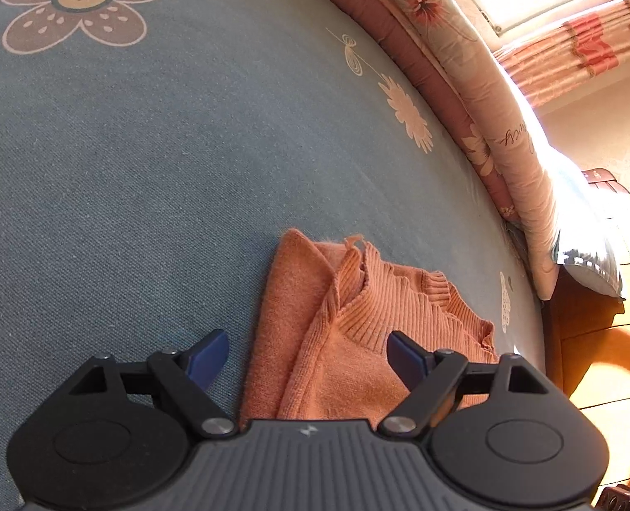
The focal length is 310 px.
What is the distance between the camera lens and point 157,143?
0.499 ft

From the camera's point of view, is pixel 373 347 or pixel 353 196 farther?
pixel 353 196

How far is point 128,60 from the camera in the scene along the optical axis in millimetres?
149

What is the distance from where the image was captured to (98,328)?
10.7cm

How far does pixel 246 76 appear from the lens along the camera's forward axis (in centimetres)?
21.7

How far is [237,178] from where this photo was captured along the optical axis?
0.602 feet

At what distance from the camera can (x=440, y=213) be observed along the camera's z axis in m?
0.391

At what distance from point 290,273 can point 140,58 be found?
182 millimetres

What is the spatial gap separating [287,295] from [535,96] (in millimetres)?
2241

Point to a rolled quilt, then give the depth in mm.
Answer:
(490, 120), 532 mm

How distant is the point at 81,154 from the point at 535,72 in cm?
228.3

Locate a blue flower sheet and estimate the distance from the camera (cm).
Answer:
[188, 170], 16.2 cm

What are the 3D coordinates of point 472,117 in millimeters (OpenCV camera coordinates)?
(343, -304, 565)

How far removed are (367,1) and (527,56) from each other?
5.546 feet

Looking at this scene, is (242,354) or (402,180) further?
(402,180)

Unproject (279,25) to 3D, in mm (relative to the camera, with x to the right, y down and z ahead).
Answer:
(-39, -264, 282)

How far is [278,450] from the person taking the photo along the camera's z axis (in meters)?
0.052

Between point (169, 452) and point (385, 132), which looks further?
point (385, 132)

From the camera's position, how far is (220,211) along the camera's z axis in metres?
0.169
